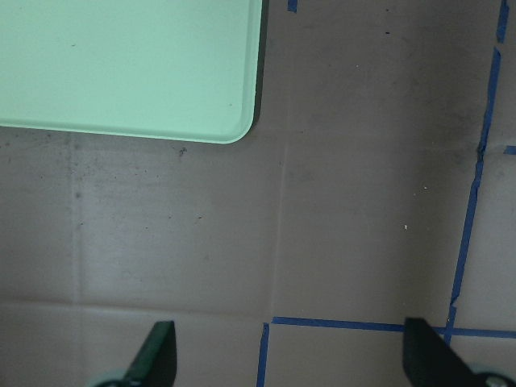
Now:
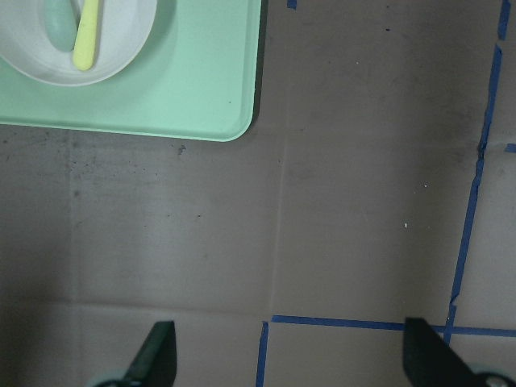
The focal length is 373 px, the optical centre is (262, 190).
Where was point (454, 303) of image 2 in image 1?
[454, 305]
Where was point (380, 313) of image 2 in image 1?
[381, 314]
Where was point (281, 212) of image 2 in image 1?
[282, 214]
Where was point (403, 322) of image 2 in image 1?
[403, 323]
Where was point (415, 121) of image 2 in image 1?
[415, 123]
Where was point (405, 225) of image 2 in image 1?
[405, 227]
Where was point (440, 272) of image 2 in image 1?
[440, 273]
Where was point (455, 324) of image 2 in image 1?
[455, 325]
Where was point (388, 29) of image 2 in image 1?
[387, 32]
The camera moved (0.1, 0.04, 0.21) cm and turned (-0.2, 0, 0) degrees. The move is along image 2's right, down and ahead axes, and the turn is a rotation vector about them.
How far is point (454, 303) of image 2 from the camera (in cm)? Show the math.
In image 1: (454, 305)
Lens distortion: small
Without the rotation = (454, 305) rotated by (0.2, 0, 0) degrees = (454, 304)
Disparity in y = 304 - 303 = 1 px, too small to triangulate
Depth by eye: about 47.5 cm
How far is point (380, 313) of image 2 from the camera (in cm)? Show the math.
In image 1: (381, 314)
Lens distortion: small
Without the rotation = (381, 314) rotated by (0.2, 0, 0) degrees = (381, 313)
Disparity in x = 381 - 380 = 1 px, too small to triangulate
Depth by eye: about 47.7 cm
